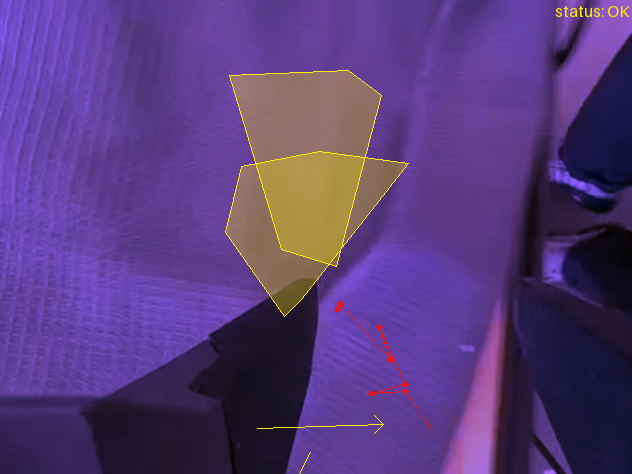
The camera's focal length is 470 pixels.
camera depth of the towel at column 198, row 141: 19.0 cm.
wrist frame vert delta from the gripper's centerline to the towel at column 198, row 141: Up by 1.9 cm.
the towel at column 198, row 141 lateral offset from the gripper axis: Left by 8.2 cm.
